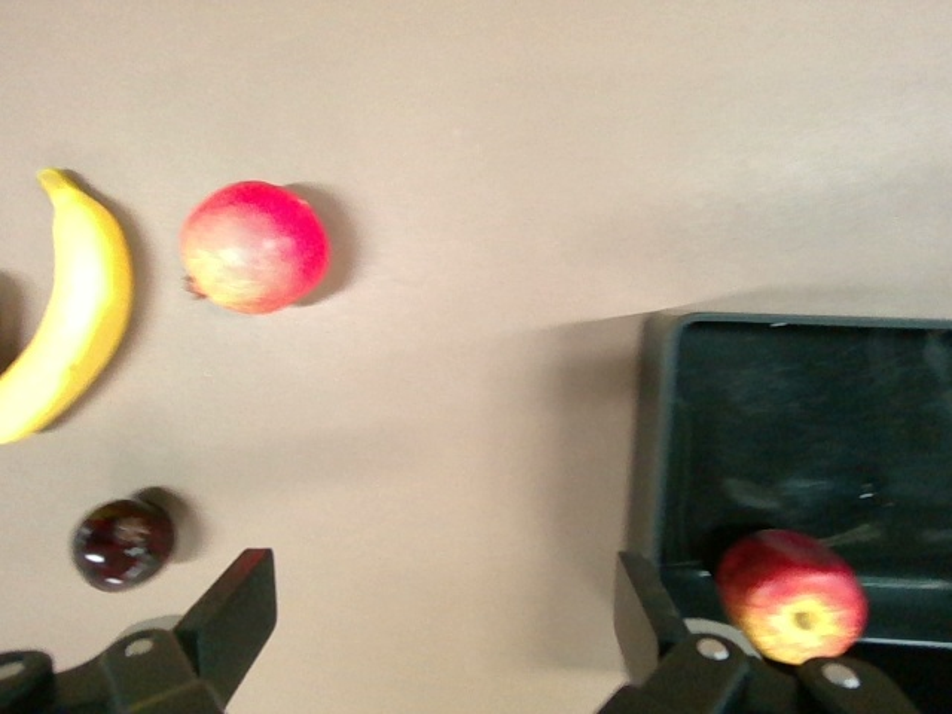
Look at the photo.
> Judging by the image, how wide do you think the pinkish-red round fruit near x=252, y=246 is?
Around 7.8 cm.
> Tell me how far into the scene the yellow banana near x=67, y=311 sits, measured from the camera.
Around 35.6 cm.
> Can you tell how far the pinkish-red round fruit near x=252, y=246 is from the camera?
Around 30.5 cm.
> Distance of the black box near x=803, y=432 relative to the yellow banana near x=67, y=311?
Around 47.1 cm.
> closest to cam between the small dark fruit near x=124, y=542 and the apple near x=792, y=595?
The apple.
